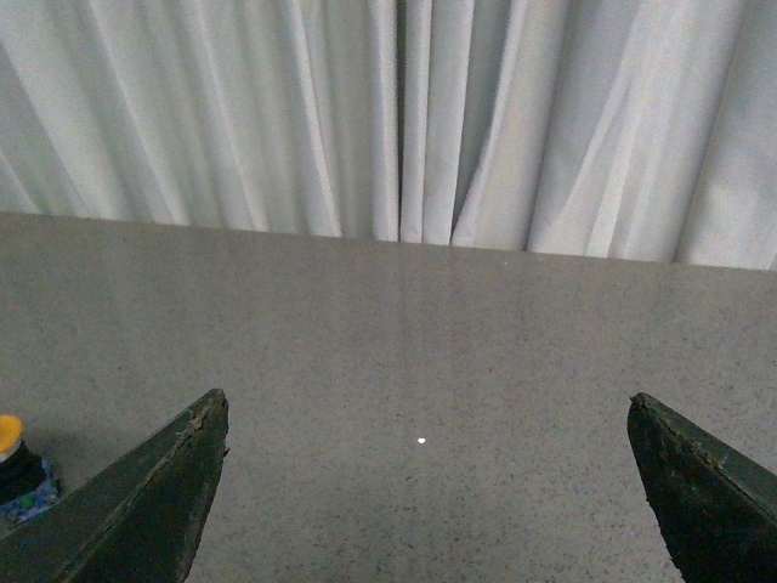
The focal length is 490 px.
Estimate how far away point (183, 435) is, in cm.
8.1
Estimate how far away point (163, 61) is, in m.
0.652
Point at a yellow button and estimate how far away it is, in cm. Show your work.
Location: (10, 437)
Opposite edges: (12, 415), (12, 454)
Span in the image = 454 - 415 = 39 px
Actual span: about 2.7 cm
Depth = focal length * actual span / span in the image = 490 * 2.7 / 39 = 33.9 cm
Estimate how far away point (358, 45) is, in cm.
57.3
